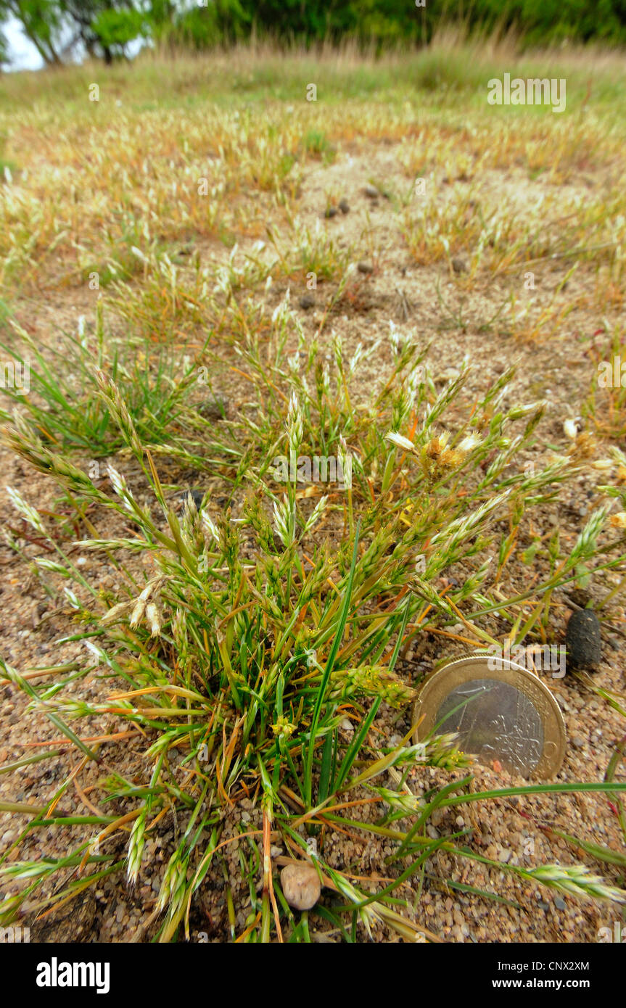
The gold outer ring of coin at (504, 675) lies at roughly 3.4 inches from the camera.
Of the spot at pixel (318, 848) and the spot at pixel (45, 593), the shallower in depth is the spot at pixel (318, 848).
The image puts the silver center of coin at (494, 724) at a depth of 3.3 inches.
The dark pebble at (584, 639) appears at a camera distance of 3.8 inches.
